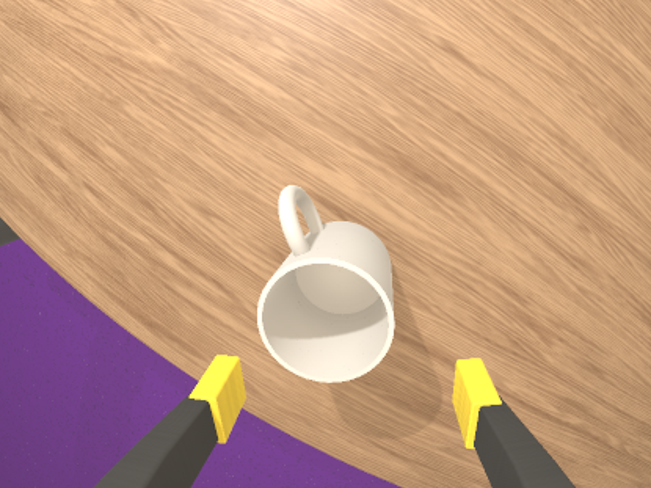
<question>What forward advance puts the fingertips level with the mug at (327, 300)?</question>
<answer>15.9 cm.</answer>
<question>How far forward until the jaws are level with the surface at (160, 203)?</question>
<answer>16.6 cm.</answer>
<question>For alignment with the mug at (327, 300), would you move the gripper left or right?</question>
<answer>Left.</answer>
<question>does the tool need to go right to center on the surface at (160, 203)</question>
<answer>Nope.</answer>
